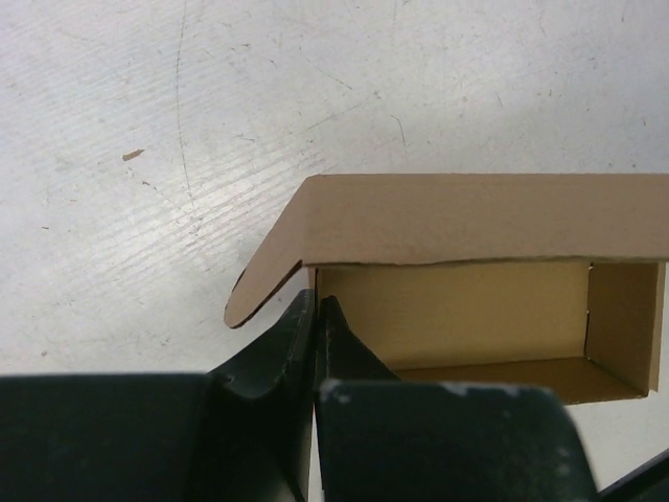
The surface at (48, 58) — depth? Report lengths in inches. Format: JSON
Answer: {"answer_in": 8.7}
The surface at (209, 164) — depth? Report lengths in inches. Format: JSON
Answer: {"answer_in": 9.3}
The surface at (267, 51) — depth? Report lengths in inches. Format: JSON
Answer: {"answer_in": 9.3}
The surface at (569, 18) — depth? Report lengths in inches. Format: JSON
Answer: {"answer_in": 10.3}
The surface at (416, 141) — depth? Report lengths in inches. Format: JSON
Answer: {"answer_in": 10.0}
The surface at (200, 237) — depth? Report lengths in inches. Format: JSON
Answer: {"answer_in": 9.4}
